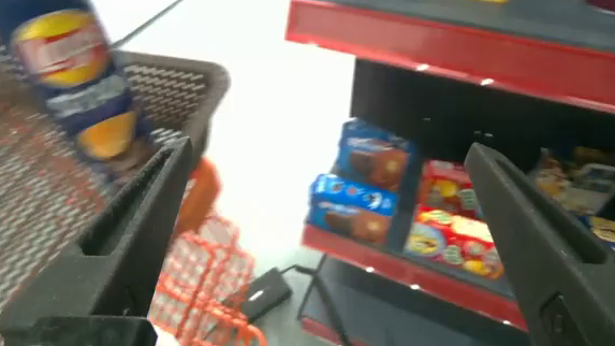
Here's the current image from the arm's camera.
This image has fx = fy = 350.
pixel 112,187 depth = 0.300 m
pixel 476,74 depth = 0.318 m
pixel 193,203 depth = 0.352 m
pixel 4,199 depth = 0.343 m
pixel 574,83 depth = 0.293 m
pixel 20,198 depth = 0.345 m
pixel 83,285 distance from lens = 0.072 m
